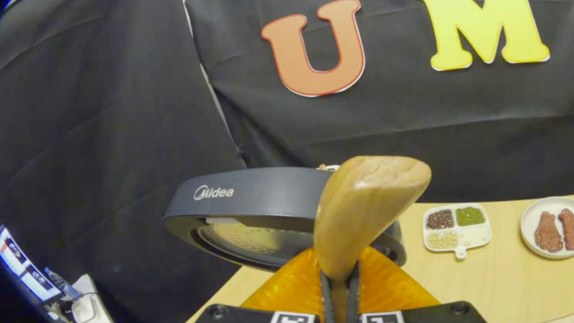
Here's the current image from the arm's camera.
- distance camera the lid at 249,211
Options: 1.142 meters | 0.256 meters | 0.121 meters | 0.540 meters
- 0.121 meters
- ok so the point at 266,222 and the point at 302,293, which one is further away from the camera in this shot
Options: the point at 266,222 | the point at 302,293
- the point at 266,222
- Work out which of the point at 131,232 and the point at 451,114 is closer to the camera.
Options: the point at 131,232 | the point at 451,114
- the point at 451,114
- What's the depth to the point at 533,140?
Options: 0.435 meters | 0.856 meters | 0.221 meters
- 0.435 meters
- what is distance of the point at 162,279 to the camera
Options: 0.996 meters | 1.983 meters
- 0.996 meters
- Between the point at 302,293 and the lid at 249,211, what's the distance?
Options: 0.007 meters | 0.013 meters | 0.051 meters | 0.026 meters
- 0.051 meters
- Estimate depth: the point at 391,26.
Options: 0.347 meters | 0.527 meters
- 0.527 meters
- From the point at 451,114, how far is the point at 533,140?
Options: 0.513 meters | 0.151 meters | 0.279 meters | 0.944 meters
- 0.279 meters
